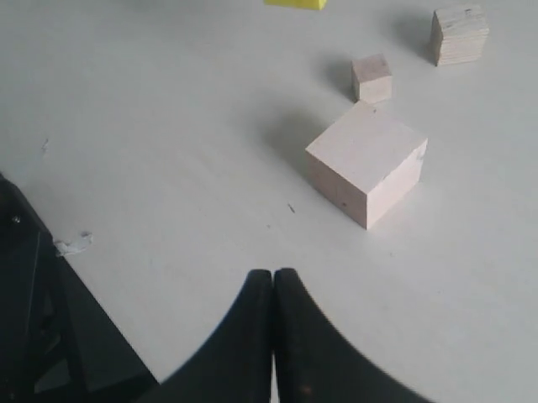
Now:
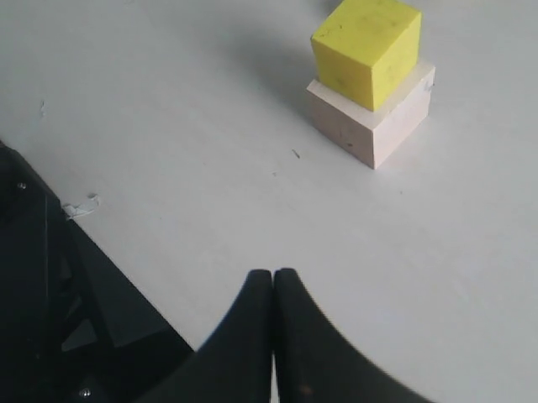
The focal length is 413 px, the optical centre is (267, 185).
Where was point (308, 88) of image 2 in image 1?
[307, 149]
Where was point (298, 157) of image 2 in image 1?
[293, 212]
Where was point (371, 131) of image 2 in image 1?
[365, 194]
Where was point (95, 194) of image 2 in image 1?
[89, 233]
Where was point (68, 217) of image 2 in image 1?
[59, 254]
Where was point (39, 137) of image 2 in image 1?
[38, 171]
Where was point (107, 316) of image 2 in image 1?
[85, 359]
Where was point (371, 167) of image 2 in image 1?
[363, 228]
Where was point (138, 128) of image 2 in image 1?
[138, 170]
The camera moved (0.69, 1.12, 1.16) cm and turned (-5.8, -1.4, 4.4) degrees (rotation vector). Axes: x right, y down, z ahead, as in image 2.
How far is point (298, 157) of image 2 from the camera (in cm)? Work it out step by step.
Match in image 1: (293, 212)
Lens distortion: small
With the camera's turn undone = (293, 212) rotated by (5.8, 1.4, -4.4) degrees = (304, 168)
Shift in y = 168 − 157 = 11 px
Pixels from centre = 168 − 185 = -17 px
Depth = (focal length × move down − pixels from centre × move ahead) / shift = (413 × 1.12 − (-17) × 1.16) / 11 = (462.56 − (-19.72)) / 11 = 482.28 / 11 = 43.8 cm
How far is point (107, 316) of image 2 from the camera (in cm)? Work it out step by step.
Match in image 1: (85, 359)
Lens distortion: small
With the camera's turn undone = (85, 359) rotated by (5.8, 1.4, -4.4) degrees = (115, 322)
Shift in x = 115 − 107 = 8 px, too small to triangulate
Depth by eye ≈ 55.9 cm
